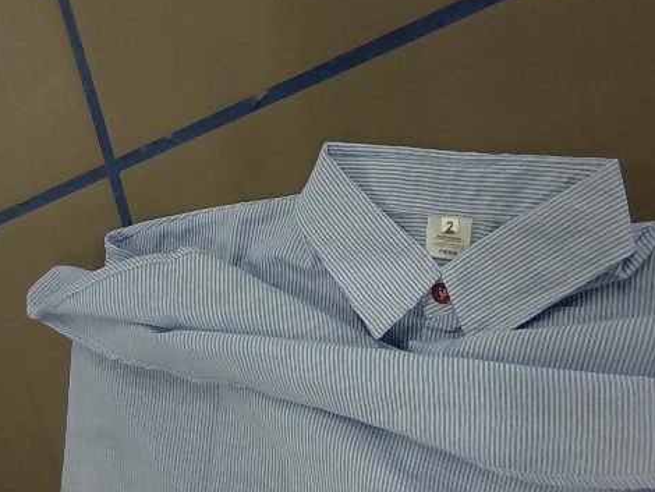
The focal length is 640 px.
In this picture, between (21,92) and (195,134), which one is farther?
(21,92)

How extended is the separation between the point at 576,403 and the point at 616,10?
197mm

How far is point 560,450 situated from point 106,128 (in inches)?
14.22

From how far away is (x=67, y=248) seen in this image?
485 mm

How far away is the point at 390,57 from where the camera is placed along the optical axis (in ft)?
1.230

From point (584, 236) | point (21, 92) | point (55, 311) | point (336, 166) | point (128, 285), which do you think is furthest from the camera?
point (21, 92)

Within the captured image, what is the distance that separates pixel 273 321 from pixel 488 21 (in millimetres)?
205

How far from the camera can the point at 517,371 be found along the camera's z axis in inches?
12.24

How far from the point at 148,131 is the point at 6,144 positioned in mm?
141

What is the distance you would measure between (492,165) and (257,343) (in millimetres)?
164

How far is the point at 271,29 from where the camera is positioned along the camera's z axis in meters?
0.405

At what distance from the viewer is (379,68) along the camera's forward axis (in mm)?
378

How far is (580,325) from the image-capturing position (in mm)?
314

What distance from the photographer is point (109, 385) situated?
46.9 centimetres

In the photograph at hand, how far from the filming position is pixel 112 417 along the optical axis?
0.470 m

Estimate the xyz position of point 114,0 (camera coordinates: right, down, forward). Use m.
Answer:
(-0.148, -0.171, 0.455)

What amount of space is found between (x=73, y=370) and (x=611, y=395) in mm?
376

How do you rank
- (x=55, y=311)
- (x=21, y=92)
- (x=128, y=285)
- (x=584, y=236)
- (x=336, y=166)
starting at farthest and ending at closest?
(x=21, y=92) > (x=55, y=311) > (x=128, y=285) > (x=336, y=166) > (x=584, y=236)

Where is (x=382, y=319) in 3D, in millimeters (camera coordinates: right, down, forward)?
(31, 42, 364)

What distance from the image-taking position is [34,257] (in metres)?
0.501

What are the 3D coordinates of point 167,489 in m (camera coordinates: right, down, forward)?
(-0.109, 0.166, 0.434)

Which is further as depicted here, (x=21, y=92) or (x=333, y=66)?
(x=21, y=92)

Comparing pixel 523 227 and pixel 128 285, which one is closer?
pixel 523 227
